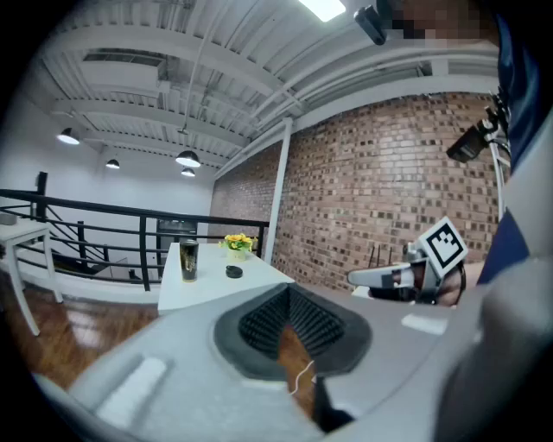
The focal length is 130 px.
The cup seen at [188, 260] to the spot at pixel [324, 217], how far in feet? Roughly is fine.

4ft.

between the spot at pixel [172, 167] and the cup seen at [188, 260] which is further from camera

The spot at pixel [172, 167].

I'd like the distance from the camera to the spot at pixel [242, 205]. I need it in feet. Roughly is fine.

9ft.

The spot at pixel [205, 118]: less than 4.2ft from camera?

No.

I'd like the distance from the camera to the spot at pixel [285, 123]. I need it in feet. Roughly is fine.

5ft.

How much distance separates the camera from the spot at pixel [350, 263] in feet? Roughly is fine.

3ft.

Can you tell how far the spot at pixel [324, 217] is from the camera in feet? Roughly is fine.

4ft.

